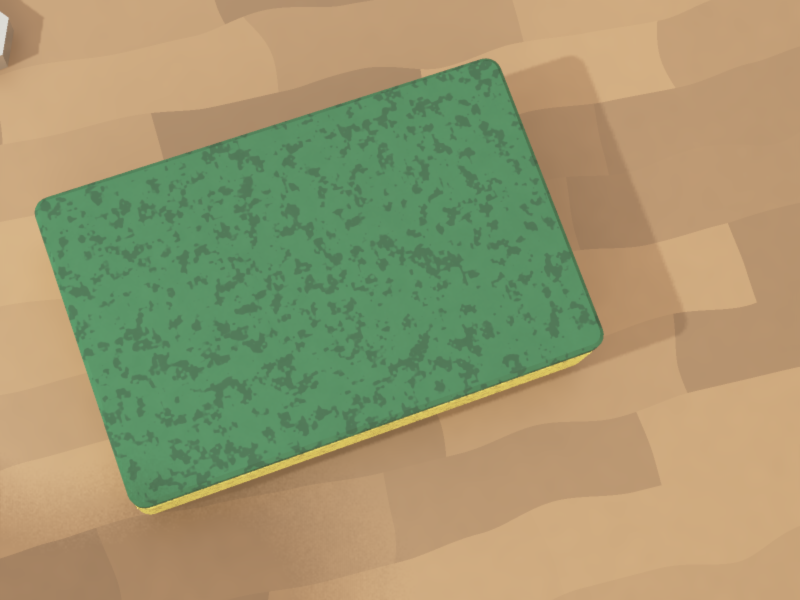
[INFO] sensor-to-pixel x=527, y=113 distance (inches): 15.1
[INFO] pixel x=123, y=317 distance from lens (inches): 13.3
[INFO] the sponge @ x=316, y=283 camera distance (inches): 13.5
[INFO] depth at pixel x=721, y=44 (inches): 15.4
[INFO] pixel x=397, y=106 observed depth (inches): 13.9
